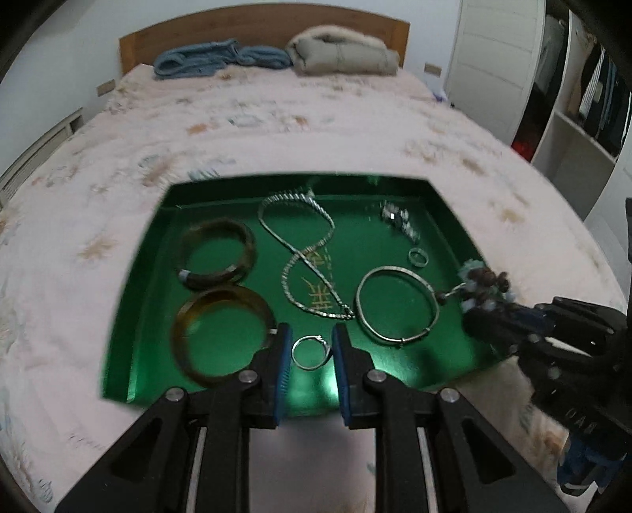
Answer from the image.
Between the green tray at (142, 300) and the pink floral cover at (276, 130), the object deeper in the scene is the pink floral cover.
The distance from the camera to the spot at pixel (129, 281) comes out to 14.7 cm.
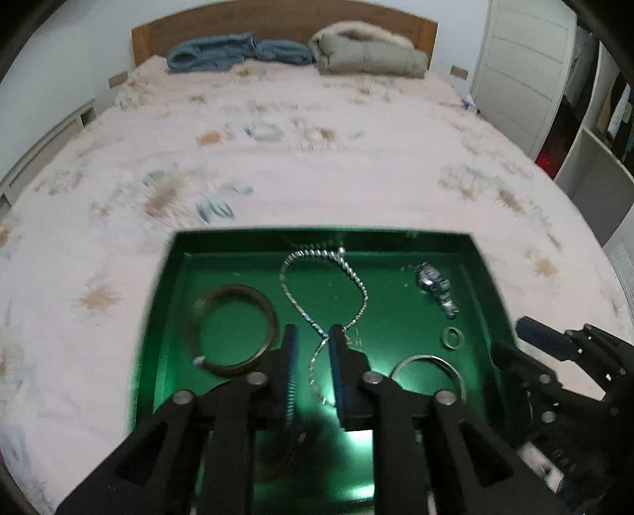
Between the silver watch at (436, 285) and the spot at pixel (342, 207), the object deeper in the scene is the spot at pixel (342, 207).
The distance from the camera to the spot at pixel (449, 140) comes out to 45.3 cm.
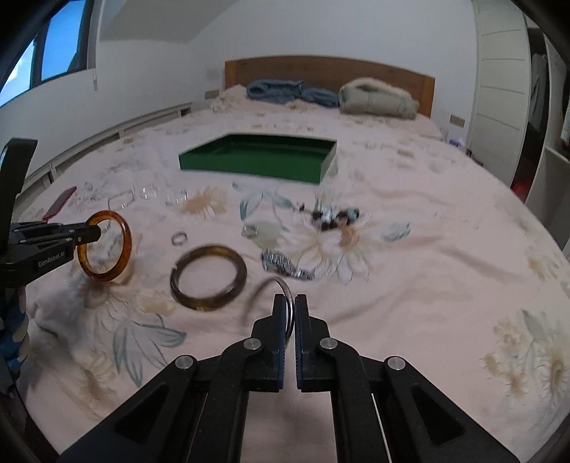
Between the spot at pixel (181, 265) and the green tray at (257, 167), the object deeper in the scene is the green tray at (257, 167).
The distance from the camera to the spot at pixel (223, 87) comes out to 168.1 cm.
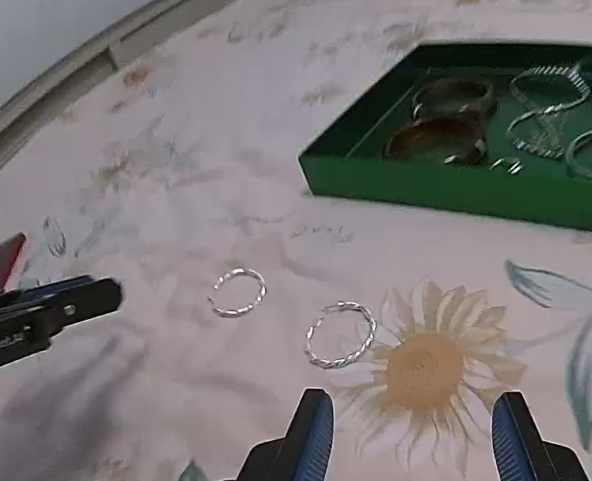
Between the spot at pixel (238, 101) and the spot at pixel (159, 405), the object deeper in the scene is the spot at pixel (238, 101).
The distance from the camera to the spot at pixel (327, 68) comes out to 57.4 cm.
